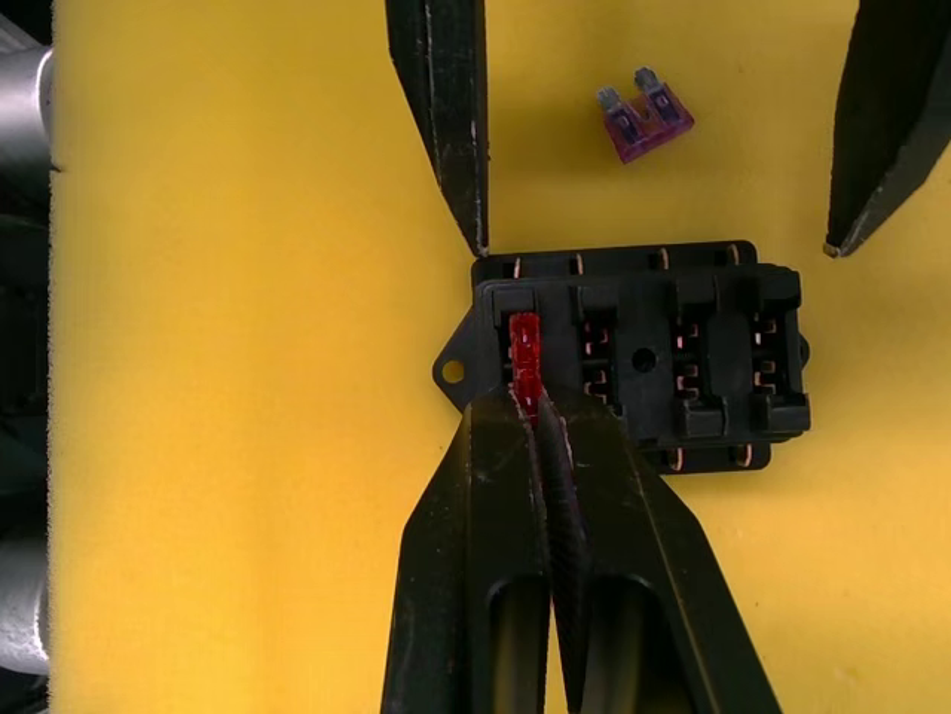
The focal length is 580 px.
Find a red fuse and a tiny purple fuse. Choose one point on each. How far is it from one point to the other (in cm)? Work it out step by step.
Red fuse: at (523, 323), depth ≈ 10.9 cm
Tiny purple fuse: at (645, 122), depth ≈ 13.7 cm
Gap in the image plane ≈ 5.8 cm
Depth gap = 13.7 − 10.9 = 2.8 cm
Distance = √(gap in the image plane² + depth gap²) = √(5.8² + 2.8²) = 6.4 cm
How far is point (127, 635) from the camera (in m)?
0.135
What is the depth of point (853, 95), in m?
0.103
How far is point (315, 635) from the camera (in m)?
0.134
